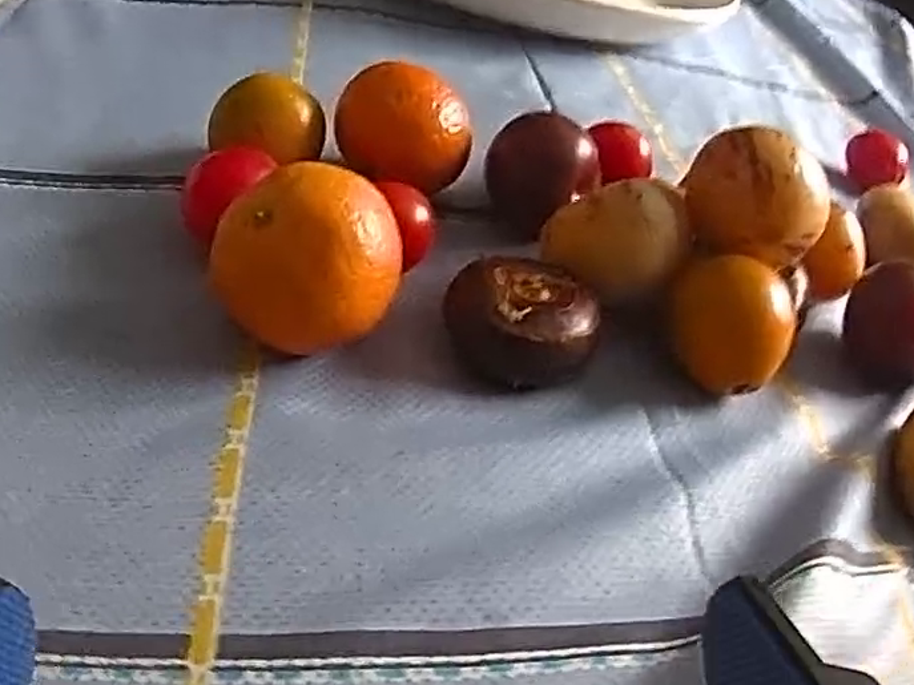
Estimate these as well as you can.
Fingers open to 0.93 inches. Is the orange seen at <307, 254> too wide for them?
yes

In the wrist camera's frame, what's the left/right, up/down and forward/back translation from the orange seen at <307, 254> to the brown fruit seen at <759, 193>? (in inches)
right by 5 inches / up by 1 inch / forward by 1 inch

